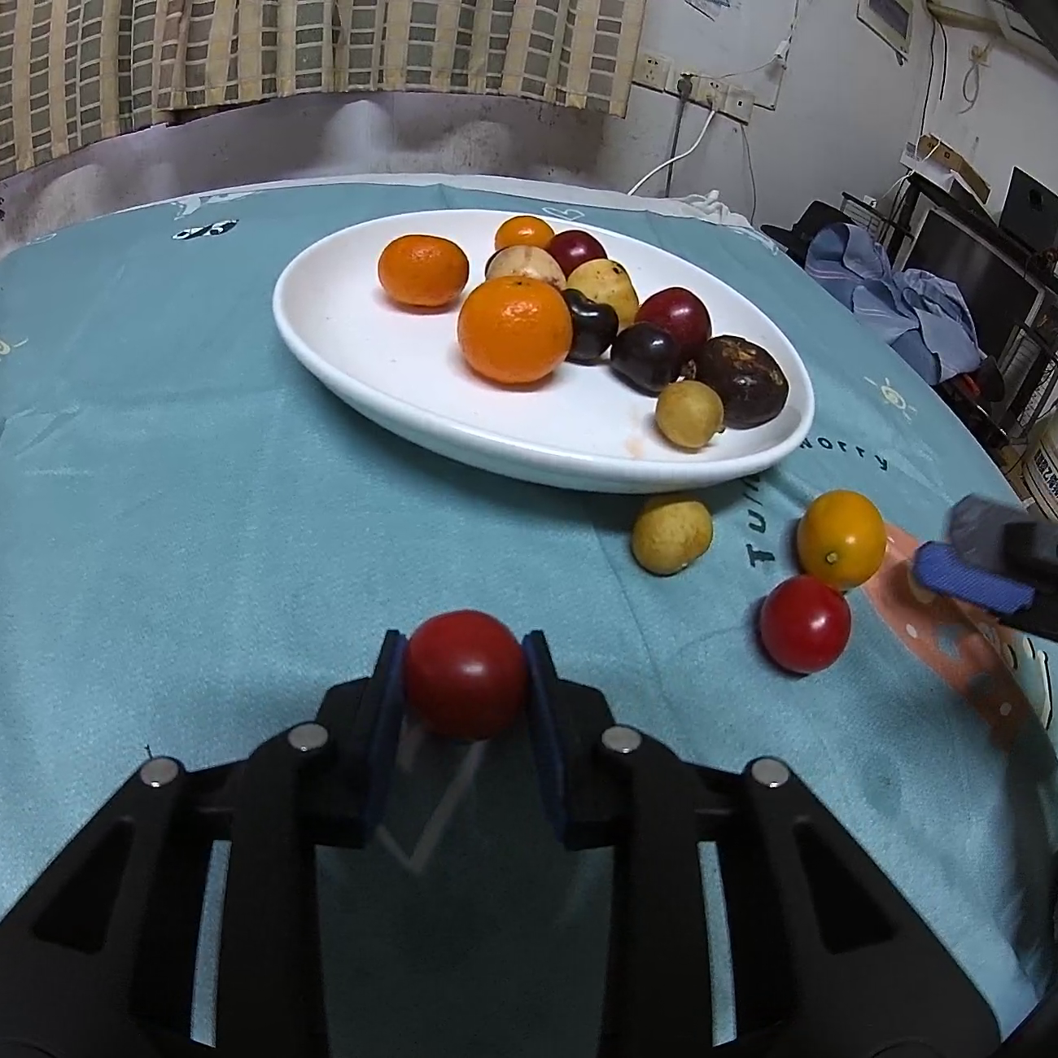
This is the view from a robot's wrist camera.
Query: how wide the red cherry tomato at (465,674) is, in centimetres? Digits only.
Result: 2.7
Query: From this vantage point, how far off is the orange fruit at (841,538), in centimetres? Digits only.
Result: 13.6
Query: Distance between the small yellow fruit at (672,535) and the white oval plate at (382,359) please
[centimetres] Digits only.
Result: 13.5
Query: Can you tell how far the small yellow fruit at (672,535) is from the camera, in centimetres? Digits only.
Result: 14.2
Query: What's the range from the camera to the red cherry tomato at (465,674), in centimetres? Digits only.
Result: 10.0
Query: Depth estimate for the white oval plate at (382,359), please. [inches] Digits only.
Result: 7.9
